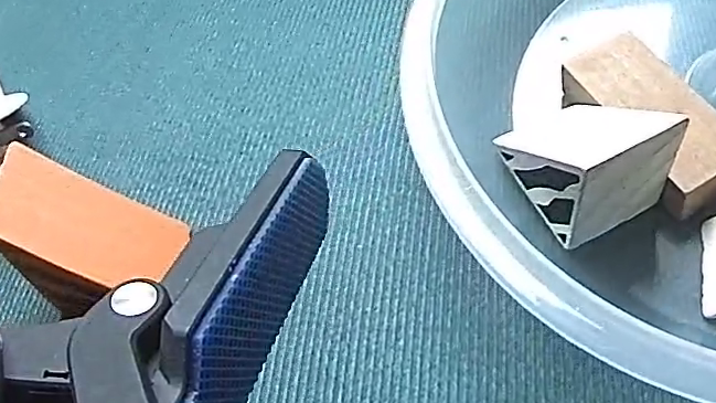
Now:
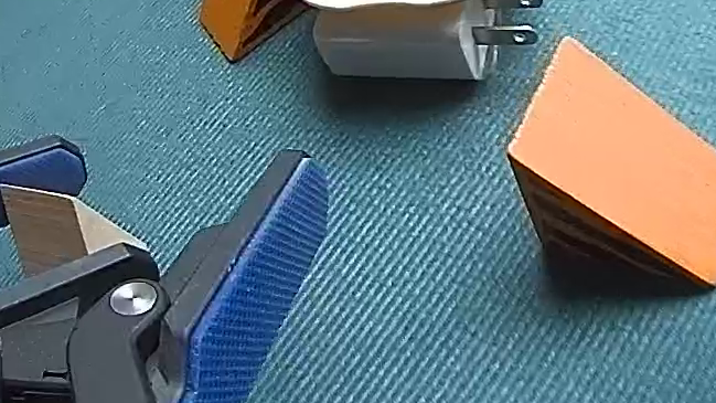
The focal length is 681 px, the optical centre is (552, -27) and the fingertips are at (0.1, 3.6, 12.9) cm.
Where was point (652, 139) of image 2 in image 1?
[98, 209]
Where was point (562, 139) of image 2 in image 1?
[23, 217]
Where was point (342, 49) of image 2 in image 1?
out of view
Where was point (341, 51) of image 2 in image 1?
out of view
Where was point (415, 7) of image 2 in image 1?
out of view
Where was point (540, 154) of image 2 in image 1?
[9, 229]
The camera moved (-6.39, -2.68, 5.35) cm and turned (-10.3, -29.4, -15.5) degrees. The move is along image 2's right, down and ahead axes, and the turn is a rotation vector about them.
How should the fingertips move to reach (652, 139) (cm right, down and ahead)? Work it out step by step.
In image 1: (98, 209)
Lens distortion: too large to triangulate
Estimated depth ≈ 13.8 cm
Right of the camera ≈ 2.1 cm
Down from the camera ≈ 3.5 cm
Offset = (right, down, depth) − fingertips = (2.1, 3.5, 13.8) − (0.1, 3.6, 12.9) = (2.0, -0.1, 0.9) cm
Between the fingers? maybe
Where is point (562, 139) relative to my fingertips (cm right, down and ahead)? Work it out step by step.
In image 1: (23, 217)
Lens distortion: too large to triangulate
Estimated depth ≈ 12.4 cm
Right of the camera = (x − centre x) × depth / focal length = (562 − 552) × 12.4 / 681 = 0.2 cm
Down from the camera = (y − centre y) × depth / focal length = (139 − (-27)) × 12.4 / 681 = 3.0 cm
Offset = (right, down, depth) − fingertips = (0.2, 3.0, 12.4) − (0.1, 3.6, 12.9) = (0.1, -0.6, -0.5) cm
Between the fingers? yes
